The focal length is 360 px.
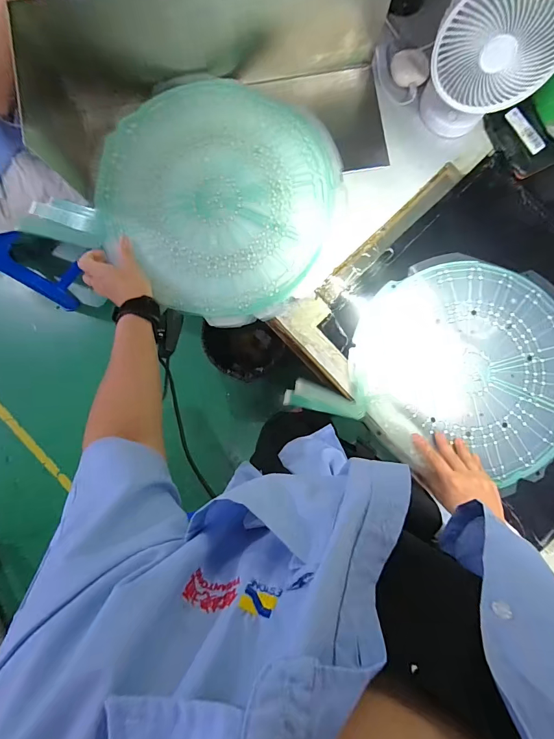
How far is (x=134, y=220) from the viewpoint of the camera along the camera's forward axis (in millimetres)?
550

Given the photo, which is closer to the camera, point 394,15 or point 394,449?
point 394,449

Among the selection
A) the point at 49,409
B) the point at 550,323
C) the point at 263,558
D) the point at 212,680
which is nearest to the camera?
the point at 212,680

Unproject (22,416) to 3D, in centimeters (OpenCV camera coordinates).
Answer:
(-93.9, 17.3, 133.5)

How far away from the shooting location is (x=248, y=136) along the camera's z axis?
0.543 m

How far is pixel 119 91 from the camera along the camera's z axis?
0.533m

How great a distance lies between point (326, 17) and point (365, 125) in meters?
0.148

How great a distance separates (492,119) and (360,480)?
0.633 meters

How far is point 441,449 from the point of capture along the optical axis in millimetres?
524

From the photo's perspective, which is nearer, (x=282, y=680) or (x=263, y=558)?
(x=282, y=680)

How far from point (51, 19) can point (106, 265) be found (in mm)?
284

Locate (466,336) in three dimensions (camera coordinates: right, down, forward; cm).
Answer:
(30.0, -5.3, 57.1)

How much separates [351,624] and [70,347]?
148.7cm

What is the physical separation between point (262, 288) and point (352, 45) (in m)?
0.388

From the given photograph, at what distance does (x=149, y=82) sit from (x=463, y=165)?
0.504 metres

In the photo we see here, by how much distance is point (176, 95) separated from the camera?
1.769 ft

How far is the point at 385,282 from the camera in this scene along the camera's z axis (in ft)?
1.878

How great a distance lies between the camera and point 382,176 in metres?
0.584

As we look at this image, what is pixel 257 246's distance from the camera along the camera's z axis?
1.799 ft

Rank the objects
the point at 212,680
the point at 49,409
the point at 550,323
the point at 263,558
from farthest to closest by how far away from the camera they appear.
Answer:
the point at 49,409 → the point at 550,323 → the point at 263,558 → the point at 212,680

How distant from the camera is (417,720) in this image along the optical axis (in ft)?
0.622

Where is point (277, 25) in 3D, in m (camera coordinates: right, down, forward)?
(0.001, -0.468, 0.492)

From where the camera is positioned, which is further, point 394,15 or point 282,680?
point 394,15
